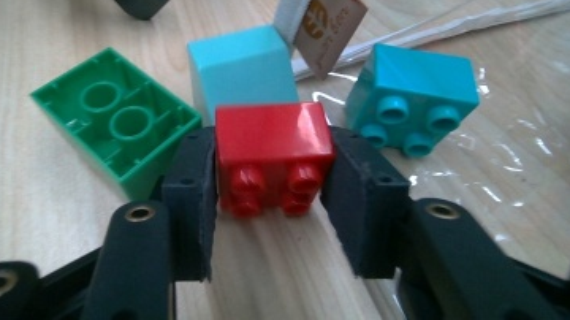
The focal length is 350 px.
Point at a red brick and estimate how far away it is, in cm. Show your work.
Pixel: (273, 156)
Edge pixels: (218, 163), (332, 158)
Size in the image = sqrt((332 - 218)^2 + (163 - 158)^2) = 114 px
Actual size ≈ 2.6 cm
Depth = focal length * actual size / size in the image = 350 * 2.6 / 114 = 8.0 cm
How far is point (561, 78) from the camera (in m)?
0.152
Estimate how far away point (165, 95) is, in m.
0.106
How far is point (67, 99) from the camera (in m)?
0.114
